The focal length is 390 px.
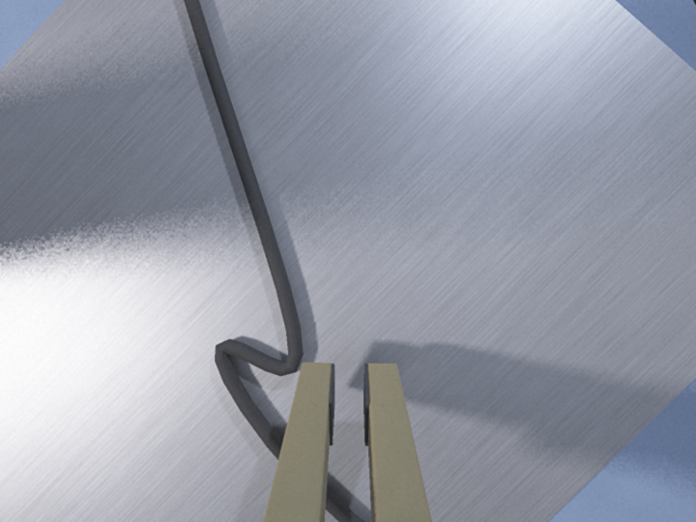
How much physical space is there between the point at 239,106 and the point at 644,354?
0.512 ft

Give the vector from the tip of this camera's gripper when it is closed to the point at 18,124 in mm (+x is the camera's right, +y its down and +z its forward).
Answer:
(-118, -86, 22)

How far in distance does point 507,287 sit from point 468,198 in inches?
1.25

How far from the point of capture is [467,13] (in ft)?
0.423

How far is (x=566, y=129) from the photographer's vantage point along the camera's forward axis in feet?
0.413

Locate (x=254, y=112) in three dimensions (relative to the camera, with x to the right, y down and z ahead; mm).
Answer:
(-32, -51, 132)

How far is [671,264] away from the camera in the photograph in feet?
0.403

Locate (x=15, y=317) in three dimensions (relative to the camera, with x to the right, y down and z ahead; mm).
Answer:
(-117, 20, 136)

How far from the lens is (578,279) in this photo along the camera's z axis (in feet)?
0.408

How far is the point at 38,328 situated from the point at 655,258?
0.209 meters

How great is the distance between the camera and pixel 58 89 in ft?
0.449

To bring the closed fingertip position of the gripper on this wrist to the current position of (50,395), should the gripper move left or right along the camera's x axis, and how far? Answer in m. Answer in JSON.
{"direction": "left", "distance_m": 0.104}

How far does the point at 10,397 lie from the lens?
135 mm

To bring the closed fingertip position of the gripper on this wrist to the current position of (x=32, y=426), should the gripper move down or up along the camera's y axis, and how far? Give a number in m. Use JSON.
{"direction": "down", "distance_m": 0.021}

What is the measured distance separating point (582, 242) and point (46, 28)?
0.654 ft

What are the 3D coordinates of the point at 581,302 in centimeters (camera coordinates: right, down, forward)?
(7.5, 1.3, 12.4)

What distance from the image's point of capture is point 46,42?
0.451 feet

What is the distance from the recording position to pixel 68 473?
0.437ft

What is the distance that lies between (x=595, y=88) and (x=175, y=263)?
0.152 m

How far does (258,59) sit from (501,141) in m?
0.087

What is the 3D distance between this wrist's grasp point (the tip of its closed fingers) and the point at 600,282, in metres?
0.087

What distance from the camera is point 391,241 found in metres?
0.128
